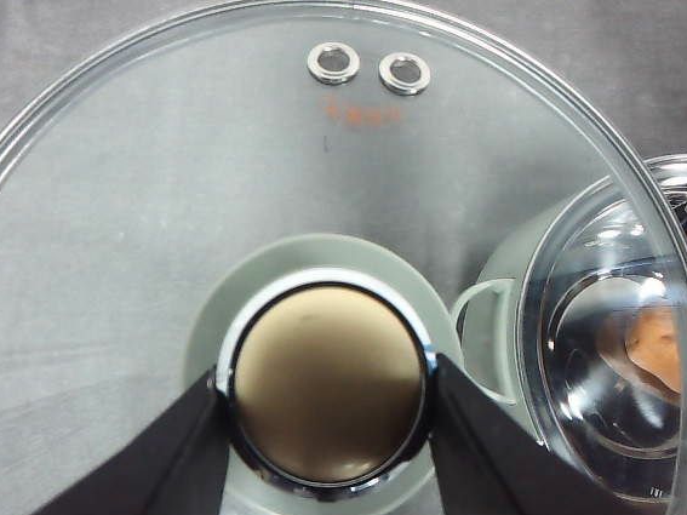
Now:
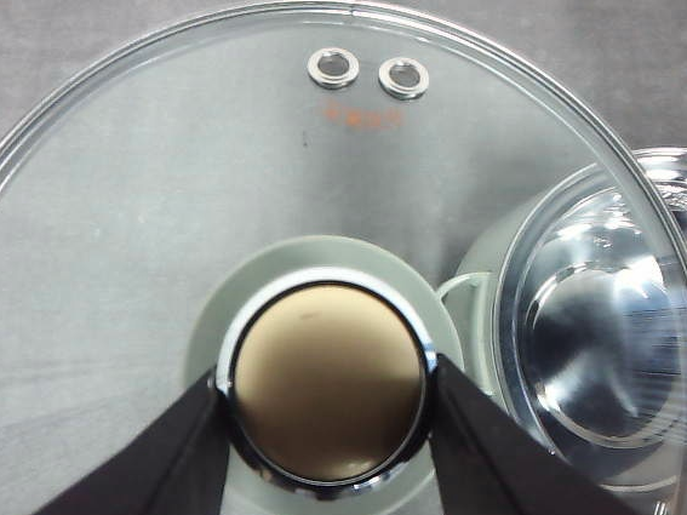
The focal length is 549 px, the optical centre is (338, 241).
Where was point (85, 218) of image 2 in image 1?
[109, 222]
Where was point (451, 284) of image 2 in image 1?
[472, 291]
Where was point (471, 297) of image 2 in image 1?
[494, 305]
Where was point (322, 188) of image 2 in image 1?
[343, 193]
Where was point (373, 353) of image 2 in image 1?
moved
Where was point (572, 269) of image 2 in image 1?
[596, 276]
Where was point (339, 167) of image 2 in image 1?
[360, 172]
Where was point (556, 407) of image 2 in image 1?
[579, 416]
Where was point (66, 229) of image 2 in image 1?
[90, 233]
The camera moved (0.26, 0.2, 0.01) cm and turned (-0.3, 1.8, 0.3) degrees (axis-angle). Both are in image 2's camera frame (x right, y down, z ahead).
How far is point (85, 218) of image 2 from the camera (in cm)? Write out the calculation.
Match in image 1: (109, 222)
Lens distortion: small
With the camera's turn undone = (109, 222) rotated by (0.3, -1.8, -0.3) degrees = (88, 220)
Disparity in x = 88 - 85 = 3 px, too small to triangulate
Depth: about 47.4 cm
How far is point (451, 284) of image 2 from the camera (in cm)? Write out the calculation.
Match in image 1: (472, 291)
Lens distortion: small
With the camera's turn undone = (472, 291) rotated by (0.3, -1.8, -0.3) degrees = (454, 287)
Disparity in x = 454 - 451 = 3 px, too small to triangulate
Depth: about 33.7 cm
